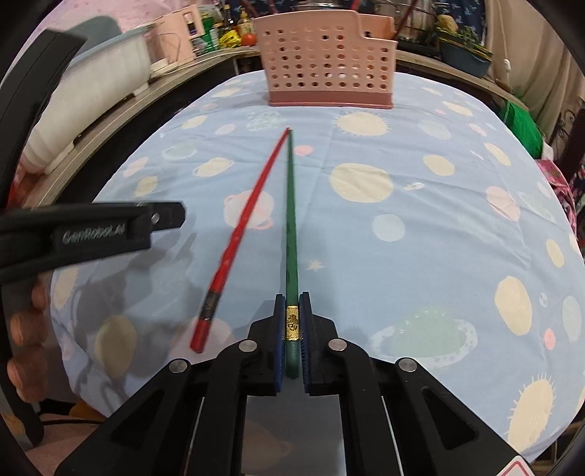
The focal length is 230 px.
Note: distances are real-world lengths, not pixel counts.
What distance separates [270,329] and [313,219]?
0.094 m

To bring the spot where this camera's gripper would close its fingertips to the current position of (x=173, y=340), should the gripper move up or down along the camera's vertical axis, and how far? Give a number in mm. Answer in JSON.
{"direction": "down", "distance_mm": 24}

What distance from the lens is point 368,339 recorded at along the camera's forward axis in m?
0.112

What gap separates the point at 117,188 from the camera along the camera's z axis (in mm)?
235

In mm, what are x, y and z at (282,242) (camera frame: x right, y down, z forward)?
(-8, -2, 154)

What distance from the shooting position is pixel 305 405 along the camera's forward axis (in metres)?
0.096

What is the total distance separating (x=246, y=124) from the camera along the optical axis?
0.870 feet

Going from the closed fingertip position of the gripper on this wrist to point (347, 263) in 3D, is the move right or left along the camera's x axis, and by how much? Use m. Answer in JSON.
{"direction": "right", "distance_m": 0.033}

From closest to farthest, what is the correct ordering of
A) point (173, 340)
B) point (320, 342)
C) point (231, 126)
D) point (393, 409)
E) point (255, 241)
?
point (393, 409) → point (320, 342) → point (173, 340) → point (255, 241) → point (231, 126)

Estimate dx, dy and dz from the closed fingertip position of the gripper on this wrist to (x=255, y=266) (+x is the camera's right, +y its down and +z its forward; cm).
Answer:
(-2.6, -2.3, 1.7)

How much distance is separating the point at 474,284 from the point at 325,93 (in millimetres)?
289

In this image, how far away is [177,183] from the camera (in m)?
0.211

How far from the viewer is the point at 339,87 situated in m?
0.249

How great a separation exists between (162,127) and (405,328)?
458mm

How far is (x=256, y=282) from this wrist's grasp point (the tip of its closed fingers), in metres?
0.030

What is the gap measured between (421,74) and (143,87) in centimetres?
88.0

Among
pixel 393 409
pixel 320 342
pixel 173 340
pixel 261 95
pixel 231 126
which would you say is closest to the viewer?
pixel 393 409

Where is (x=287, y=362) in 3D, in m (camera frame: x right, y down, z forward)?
(-0.003, 0.060, 0.108)

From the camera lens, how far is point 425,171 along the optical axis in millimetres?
180

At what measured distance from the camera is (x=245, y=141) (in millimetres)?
237

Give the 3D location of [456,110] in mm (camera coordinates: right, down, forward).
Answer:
(281, -235, 264)

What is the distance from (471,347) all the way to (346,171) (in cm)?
16.9

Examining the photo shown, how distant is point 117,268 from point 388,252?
0.224 metres

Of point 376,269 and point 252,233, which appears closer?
point 376,269

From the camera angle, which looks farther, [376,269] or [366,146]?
[366,146]

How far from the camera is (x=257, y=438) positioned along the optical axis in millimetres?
86

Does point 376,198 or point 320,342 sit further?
point 376,198
